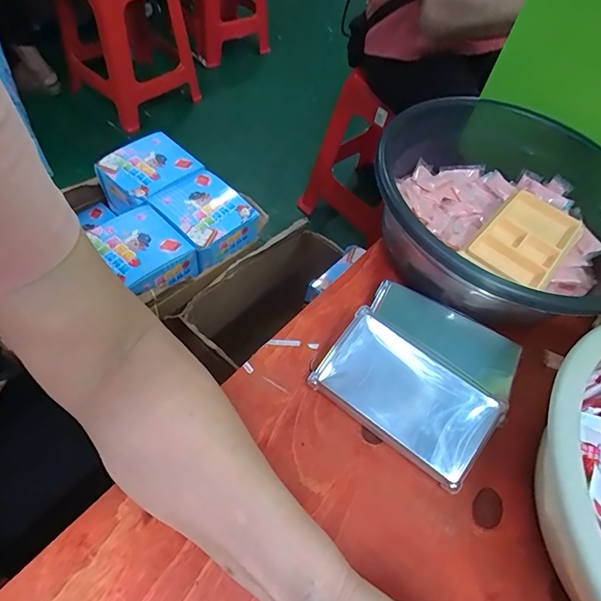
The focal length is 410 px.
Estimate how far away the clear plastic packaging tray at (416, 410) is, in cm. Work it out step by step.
Endpoints: (335, 343), (480, 452)
Actual span ≈ 14.6 cm
Apparent span = √((480 - 335)² + (452 - 343)²) = 181 px
Distance from the camera = focal length × actual span / apparent span = 410 × 14.6 / 181 = 33.1 cm
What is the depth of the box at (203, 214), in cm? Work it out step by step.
Endpoints: (182, 178), (236, 251)
Actual span ≈ 18.3 cm
Apparent span = √((236 - 182)² + (251 - 178)²) = 91 px
Distance from the camera = focal length × actual span / apparent span = 410 × 18.3 / 91 = 82.5 cm
